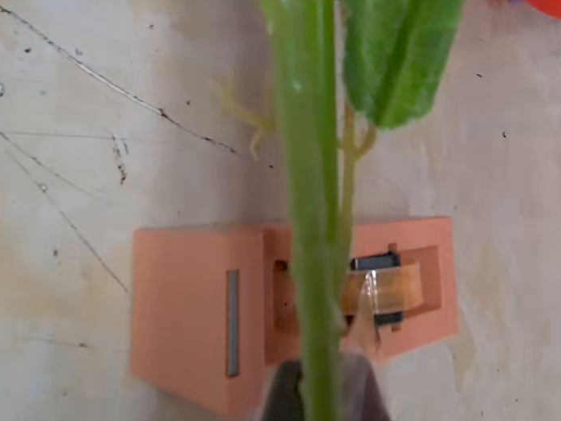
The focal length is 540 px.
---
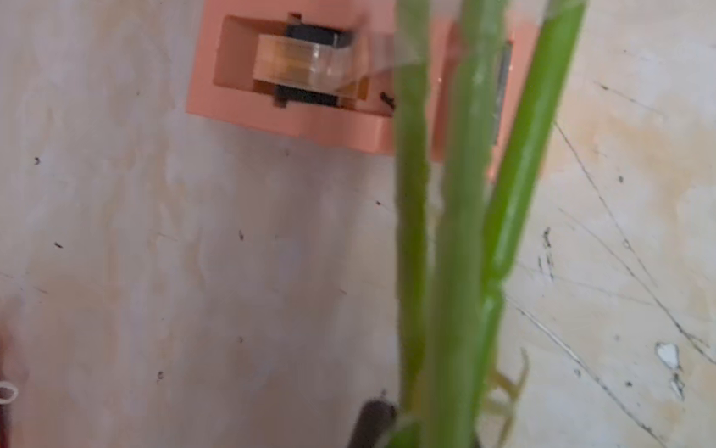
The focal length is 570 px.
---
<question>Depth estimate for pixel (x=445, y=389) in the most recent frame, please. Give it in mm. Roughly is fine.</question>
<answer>~78 millimetres</answer>
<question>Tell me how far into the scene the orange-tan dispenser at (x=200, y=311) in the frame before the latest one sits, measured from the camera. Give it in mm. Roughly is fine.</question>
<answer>~170 millimetres</answer>
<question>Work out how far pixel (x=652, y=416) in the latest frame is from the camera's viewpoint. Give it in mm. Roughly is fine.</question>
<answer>~181 millimetres</answer>
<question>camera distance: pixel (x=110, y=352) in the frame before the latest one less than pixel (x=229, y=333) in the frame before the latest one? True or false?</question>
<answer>false</answer>
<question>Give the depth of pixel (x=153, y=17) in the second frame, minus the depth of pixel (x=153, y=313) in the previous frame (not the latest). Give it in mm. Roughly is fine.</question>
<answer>97 millimetres</answer>
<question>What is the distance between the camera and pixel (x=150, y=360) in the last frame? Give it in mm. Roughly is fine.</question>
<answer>~296 millimetres</answer>
